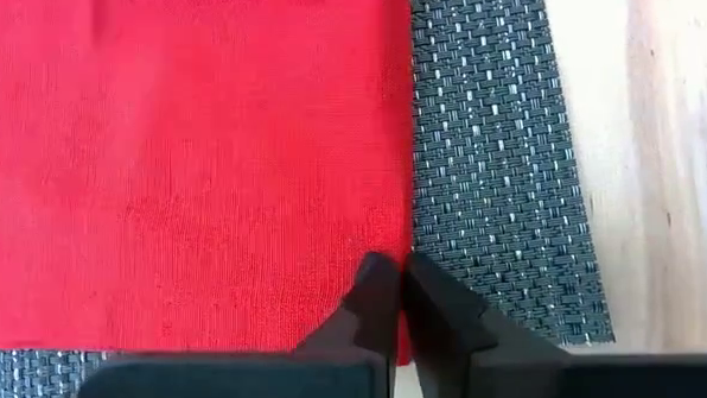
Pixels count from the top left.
> camera to the surface at [513, 11] distance pls
Use a full sentence.
Judging by eye, the surface at [513, 11] is 10.7 cm from the camera.
> Is the surface at [613, 247] or the surface at [33, 68] the nearer one? Use a full sentence.
Between the surface at [613, 247] and the surface at [33, 68], the one more in the foreground is the surface at [613, 247].
> Length of the straight line joining the surface at [33, 68] and the surface at [475, 166]? Use a full sentence.
A string stretched from the surface at [33, 68] to the surface at [475, 166] would measure 14.1 cm.
> distance camera the surface at [475, 166]
Use a full sentence.
The surface at [475, 166] is at a depth of 10.6 cm.
> Depth reading at the surface at [524, 302]? Use a full sentence.
The surface at [524, 302] has a depth from the camera of 10.2 cm.
